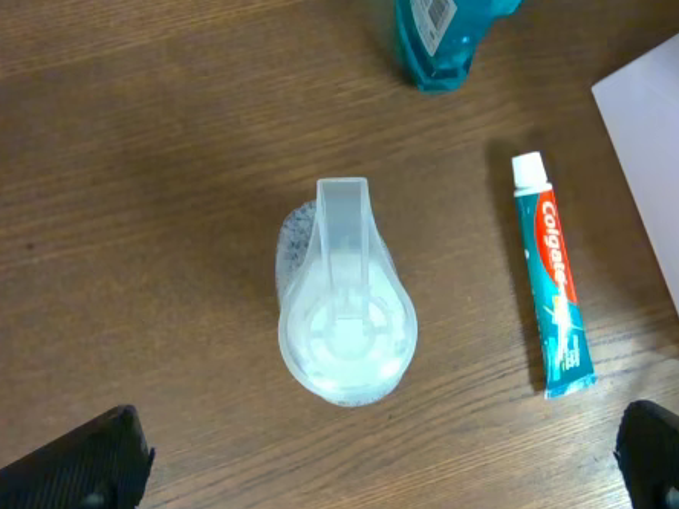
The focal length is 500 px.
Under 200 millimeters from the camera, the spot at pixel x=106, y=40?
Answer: no
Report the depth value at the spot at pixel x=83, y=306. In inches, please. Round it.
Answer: 12 inches
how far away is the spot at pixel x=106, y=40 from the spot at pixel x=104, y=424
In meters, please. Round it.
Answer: 0.27 meters
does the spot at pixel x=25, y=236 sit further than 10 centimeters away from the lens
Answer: yes
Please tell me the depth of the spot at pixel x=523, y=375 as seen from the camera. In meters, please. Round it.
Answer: 0.29 meters
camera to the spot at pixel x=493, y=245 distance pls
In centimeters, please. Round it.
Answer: 29 centimeters
